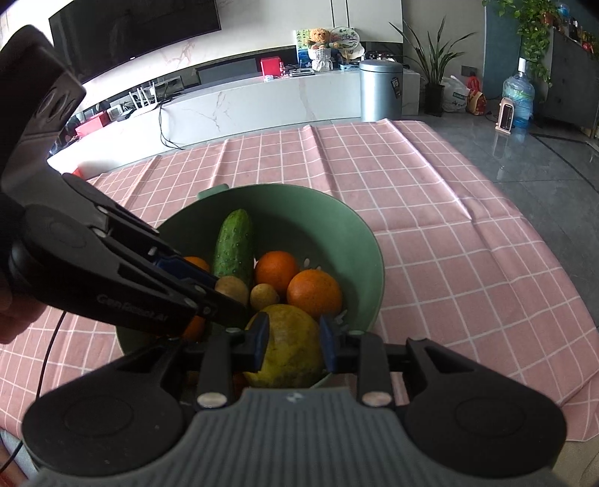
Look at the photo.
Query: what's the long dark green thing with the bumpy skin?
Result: It's a cucumber.
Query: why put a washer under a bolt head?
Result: It spreads the clamping load and protects the surface underneath.
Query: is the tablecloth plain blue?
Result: No, it's pink with a white grid pattern.
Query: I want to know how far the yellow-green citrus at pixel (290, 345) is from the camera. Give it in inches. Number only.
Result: 6.5
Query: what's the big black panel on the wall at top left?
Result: It's a flat-screen TV.
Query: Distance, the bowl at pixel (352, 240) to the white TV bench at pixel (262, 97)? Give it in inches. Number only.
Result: 62.0
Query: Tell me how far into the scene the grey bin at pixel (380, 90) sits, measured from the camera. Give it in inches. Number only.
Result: 50.4
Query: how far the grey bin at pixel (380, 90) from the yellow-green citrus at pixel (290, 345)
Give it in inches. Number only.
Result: 59.8
